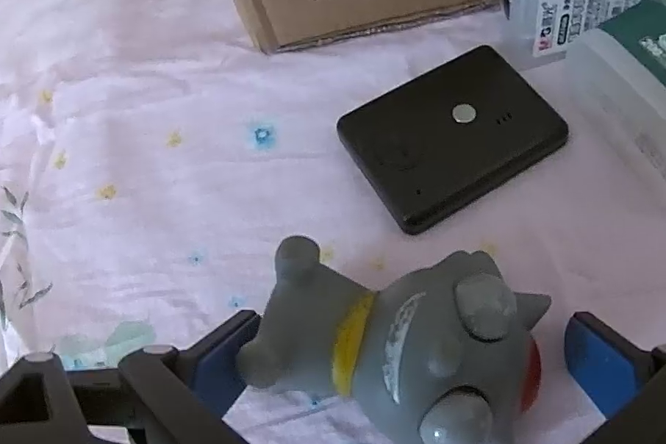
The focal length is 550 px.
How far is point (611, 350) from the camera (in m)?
0.117
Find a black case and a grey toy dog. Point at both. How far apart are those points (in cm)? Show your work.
Black case: pixel (428, 165), depth ≈ 18.0 cm
Grey toy dog: pixel (436, 354), depth ≈ 11.5 cm
Gap in the image plane ≈ 4.4 cm
Depth gap = 18.0 − 11.5 = 6.5 cm
Distance = √(gap in the image plane² + depth gap²) = √(4.4² + 6.5²) = 7.8 cm
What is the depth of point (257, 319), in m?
0.135
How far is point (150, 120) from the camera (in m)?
0.206
